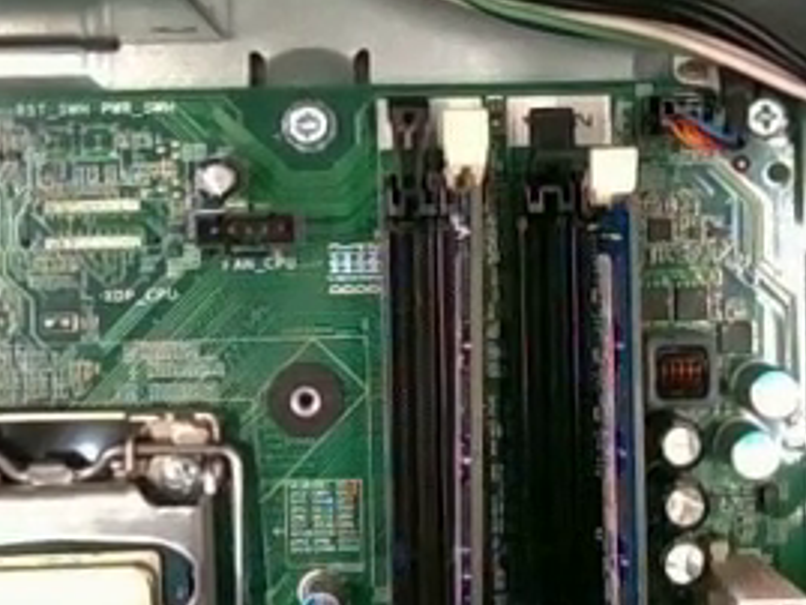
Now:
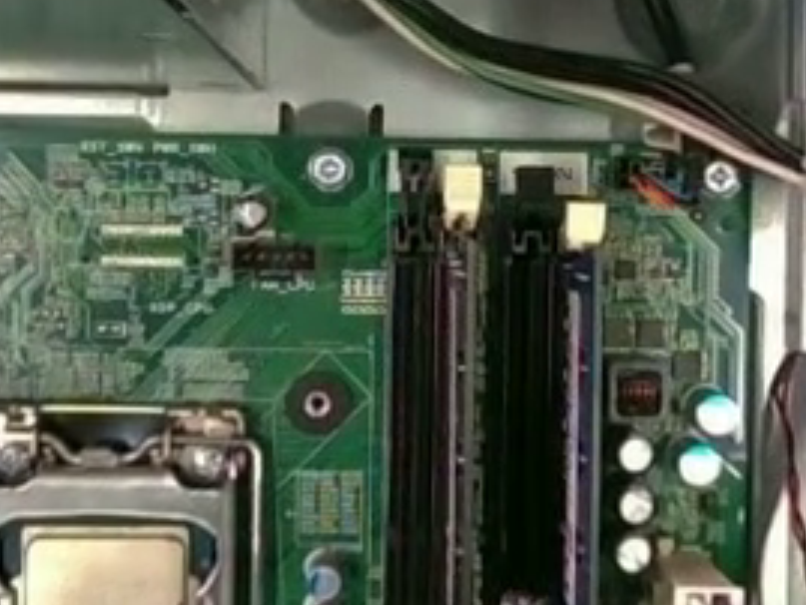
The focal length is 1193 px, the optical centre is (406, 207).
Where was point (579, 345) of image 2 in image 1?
[613, 319]
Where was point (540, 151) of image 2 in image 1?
[555, 94]
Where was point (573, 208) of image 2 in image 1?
[599, 155]
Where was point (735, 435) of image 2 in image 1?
[795, 418]
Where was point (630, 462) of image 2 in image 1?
[675, 455]
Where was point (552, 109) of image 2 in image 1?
[566, 45]
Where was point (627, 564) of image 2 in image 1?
[677, 574]
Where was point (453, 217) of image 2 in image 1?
[456, 172]
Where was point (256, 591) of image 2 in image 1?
out of view
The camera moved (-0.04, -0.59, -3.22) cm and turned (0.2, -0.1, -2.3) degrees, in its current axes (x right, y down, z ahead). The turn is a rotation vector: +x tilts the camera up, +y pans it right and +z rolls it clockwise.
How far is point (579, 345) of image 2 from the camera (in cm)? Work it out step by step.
Match in image 1: (613, 319)
Lens distortion: small
With the camera's turn undone = (613, 319) rotated by (-0.2, 0.1, 2.3) degrees = (610, 332)
Shift in x = 610 − 579 = 31 px
Pixels from centre = 610 − 406 = 204 px
Depth = (focal length × move right − pixels from centre × move ahead) / shift = (1193 × (-0.04) − 204 × (-3.22)) / 31 = (-47.72 − (-656.88)) / 31 = 609.16 / 31 = 19.7 cm
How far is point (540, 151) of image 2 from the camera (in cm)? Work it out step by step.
Match in image 1: (555, 94)
Lens distortion: small
With the camera's turn undone = (555, 94) rotated by (-0.2, 0.1, 2.3) degrees = (561, 104)
Shift in y = 104 − 151 = -47 px
Pixels from centre = 104 − 207 = -103 px
Depth = (focal length × move down − pixels from centre × move ahead) / shift = (1193 × (-0.59) − (-103) × (-3.22)) / (-47) = (-703.87 − 331.66) / (-47) = -1035.53 / (-47) = 22.0 cm
